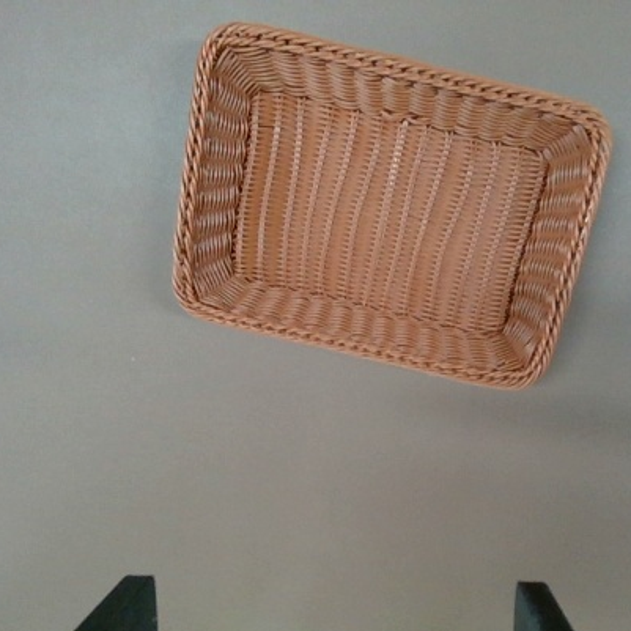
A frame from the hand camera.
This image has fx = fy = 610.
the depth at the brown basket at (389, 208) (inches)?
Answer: 22.4 inches
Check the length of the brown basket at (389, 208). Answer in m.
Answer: 0.342 meters
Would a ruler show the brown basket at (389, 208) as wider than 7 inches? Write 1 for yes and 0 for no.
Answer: 1
